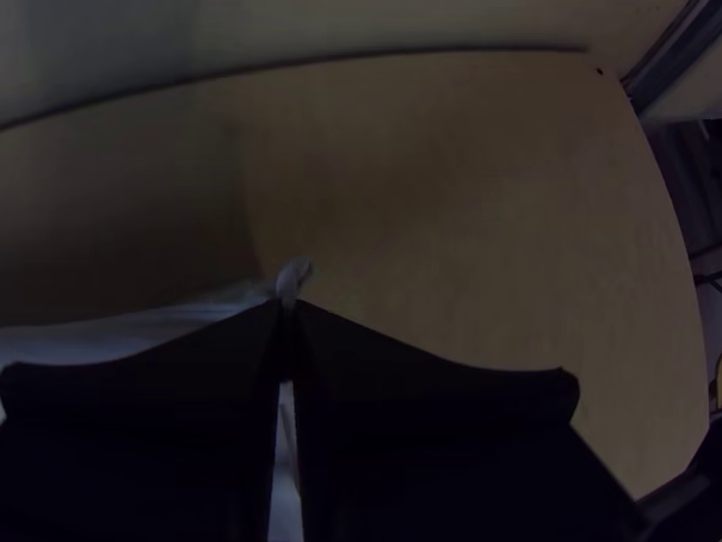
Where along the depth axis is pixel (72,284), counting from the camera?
~0.181 m

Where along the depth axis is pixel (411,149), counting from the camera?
~0.226 m

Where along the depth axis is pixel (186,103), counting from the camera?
~0.210 m

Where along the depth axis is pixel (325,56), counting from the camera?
~0.238 m

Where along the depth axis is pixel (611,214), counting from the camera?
~0.243 m

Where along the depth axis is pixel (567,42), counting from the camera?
~0.274 m

